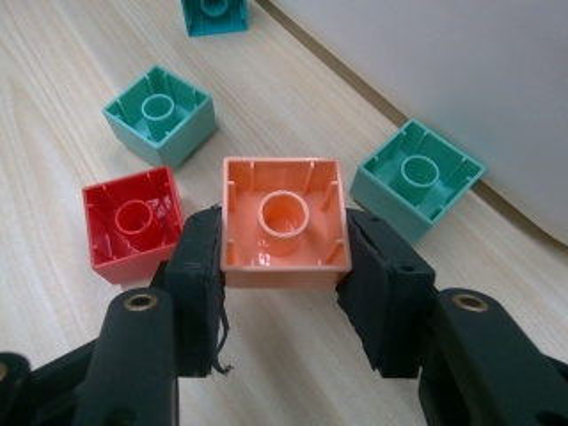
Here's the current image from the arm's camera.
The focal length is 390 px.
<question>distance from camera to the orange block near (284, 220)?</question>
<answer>~10.5 cm</answer>
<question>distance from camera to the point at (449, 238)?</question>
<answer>~15.1 cm</answer>
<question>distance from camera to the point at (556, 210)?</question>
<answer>~13.4 cm</answer>
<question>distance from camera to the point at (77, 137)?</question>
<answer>~16.6 cm</answer>
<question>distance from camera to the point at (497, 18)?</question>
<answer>~11.0 cm</answer>
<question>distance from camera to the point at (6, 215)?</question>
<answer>~14.7 cm</answer>
